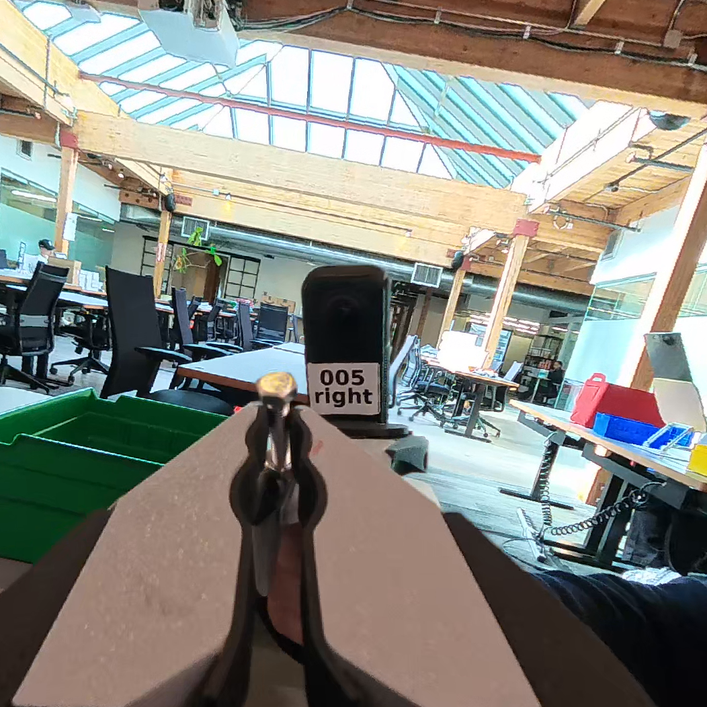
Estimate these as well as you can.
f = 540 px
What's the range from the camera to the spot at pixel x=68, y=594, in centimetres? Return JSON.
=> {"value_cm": 6.8}
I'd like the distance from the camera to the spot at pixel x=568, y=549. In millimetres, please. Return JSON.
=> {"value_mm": 3122}
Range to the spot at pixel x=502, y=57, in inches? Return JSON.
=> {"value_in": 173.9}
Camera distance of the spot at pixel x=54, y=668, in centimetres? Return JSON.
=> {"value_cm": 5.7}
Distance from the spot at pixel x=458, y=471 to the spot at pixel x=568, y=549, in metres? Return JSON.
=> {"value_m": 1.542}
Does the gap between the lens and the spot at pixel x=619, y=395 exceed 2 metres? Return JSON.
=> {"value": true}
